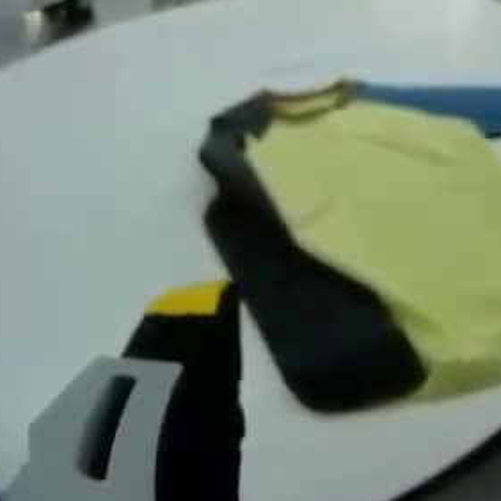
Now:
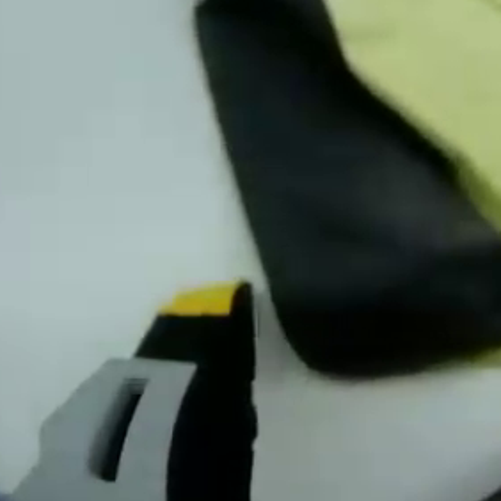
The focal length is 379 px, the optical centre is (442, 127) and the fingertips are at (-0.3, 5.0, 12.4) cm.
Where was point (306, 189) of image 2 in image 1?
[291, 320]
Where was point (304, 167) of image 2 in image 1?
[288, 309]
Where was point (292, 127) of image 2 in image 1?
[276, 287]
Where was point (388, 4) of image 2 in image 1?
[324, 184]
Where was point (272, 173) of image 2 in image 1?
[272, 313]
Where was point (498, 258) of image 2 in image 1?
[399, 342]
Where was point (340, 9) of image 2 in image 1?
[287, 204]
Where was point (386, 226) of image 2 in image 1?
[338, 330]
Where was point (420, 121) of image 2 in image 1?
[349, 273]
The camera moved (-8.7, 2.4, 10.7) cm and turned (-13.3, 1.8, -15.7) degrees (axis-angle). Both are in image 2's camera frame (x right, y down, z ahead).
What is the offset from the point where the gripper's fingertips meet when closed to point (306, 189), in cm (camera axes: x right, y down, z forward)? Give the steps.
Same point in image 1: (291, 320)
Lens distortion: too large to triangulate
Depth by eye: about 13.6 cm
Right of the camera: about -5.2 cm
Down from the camera: about 2.3 cm
From the fingertips = (right, down, depth) - fingertips = (-5.2, 2.3, 13.6) - (-0.3, 5.0, 12.4) = (-4.9, -2.7, 1.2) cm
Between the fingers? no
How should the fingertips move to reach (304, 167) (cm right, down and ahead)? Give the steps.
Same point in image 1: (288, 309)
Lens distortion: too large to triangulate
Depth by eye: about 14.3 cm
Right of the camera: about -5.5 cm
Down from the camera: about 1.6 cm
From the fingertips = (right, down, depth) - fingertips = (-5.5, 1.6, 14.3) - (-0.3, 5.0, 12.4) = (-5.2, -3.4, 1.9) cm
Between the fingers? no
